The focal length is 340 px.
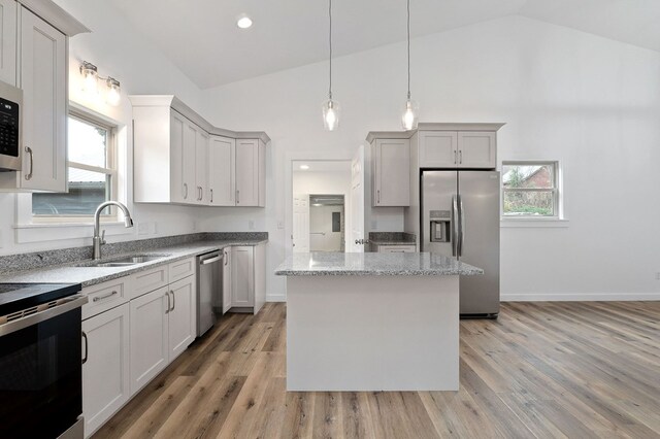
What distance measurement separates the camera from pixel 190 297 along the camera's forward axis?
3008 millimetres

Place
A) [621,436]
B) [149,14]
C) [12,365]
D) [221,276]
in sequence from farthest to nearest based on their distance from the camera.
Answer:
1. [221,276]
2. [149,14]
3. [621,436]
4. [12,365]

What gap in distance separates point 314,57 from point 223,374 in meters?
3.89

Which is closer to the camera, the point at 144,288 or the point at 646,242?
the point at 144,288

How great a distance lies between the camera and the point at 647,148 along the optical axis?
475cm

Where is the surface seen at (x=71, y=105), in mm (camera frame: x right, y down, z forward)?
(-1773, -782, 2354)

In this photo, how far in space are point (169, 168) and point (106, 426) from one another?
2089 mm

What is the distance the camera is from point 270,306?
4559mm

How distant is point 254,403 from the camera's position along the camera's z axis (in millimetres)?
2182

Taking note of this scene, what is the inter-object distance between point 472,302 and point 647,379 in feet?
5.50

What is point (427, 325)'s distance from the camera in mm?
2318

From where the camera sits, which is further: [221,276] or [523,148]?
[523,148]

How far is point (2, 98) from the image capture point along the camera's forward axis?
5.03 feet

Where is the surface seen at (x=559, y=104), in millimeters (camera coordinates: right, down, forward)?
(3168, -1588, 4734)

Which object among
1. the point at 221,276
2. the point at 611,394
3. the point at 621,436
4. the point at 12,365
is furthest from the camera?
the point at 221,276

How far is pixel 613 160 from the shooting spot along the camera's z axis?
15.6 feet

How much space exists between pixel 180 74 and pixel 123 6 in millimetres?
1196

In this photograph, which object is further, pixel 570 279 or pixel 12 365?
pixel 570 279

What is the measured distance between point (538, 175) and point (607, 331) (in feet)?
7.18

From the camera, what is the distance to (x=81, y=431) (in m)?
1.60

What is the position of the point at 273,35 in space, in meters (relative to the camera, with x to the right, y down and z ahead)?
(-0.63, -2.06, 3.85)

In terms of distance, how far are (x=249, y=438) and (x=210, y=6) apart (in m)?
3.44

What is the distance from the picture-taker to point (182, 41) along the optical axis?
11.6 feet
